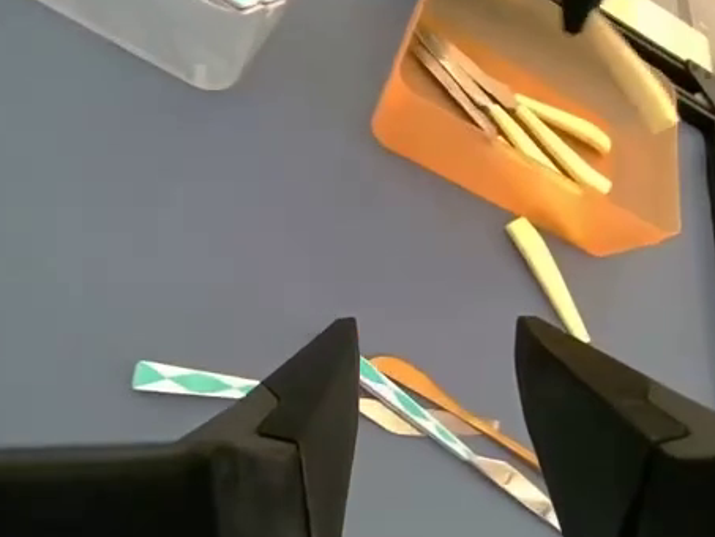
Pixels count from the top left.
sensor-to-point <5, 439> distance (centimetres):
25.1
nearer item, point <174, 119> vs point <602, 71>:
point <174, 119>
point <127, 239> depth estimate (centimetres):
30.5
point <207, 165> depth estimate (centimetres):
34.1
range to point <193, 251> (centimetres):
31.6
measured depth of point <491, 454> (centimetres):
33.9
